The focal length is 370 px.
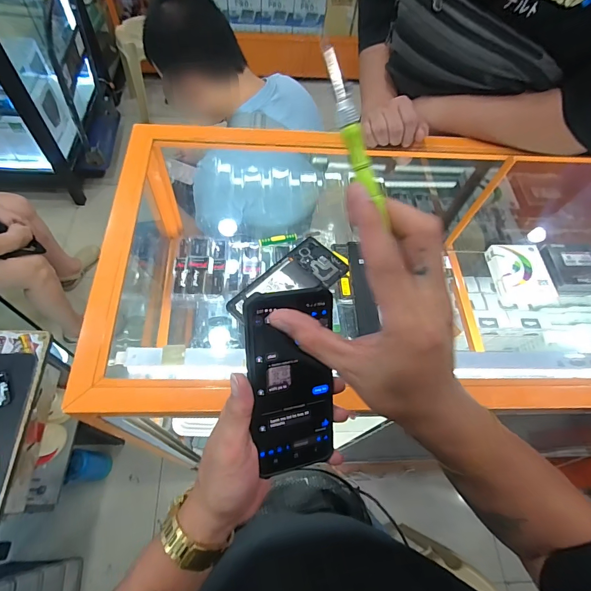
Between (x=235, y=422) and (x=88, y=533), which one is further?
(x=88, y=533)

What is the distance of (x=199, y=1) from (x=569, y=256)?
3.076 feet

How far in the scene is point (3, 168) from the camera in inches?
68.12

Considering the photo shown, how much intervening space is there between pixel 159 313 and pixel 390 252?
0.61 metres

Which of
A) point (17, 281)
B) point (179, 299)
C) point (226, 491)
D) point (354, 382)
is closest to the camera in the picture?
point (354, 382)

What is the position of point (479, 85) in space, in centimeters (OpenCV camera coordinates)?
(28.9, -33.0, 58.9)

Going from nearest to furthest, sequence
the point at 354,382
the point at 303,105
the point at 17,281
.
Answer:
the point at 354,382, the point at 303,105, the point at 17,281

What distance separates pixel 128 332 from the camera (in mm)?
881

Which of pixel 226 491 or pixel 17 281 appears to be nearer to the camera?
pixel 226 491

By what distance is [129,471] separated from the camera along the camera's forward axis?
128.3cm

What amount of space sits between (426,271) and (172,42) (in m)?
0.82

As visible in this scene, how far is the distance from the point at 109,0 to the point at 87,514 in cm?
251.0

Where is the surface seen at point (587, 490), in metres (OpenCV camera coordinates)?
(1.076, 0.720, 1.378)

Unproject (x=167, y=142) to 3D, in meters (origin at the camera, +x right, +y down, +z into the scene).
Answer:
(-0.208, -0.248, 0.587)

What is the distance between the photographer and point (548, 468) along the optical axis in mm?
313

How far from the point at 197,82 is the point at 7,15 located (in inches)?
63.21

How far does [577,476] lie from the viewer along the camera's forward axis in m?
1.48

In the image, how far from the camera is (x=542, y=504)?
0.962 ft

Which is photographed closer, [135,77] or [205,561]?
[205,561]

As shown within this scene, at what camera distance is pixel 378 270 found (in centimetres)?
19.5

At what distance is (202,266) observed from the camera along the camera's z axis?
0.72m

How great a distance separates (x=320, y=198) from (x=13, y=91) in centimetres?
133.0

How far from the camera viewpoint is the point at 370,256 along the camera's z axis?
0.20 meters
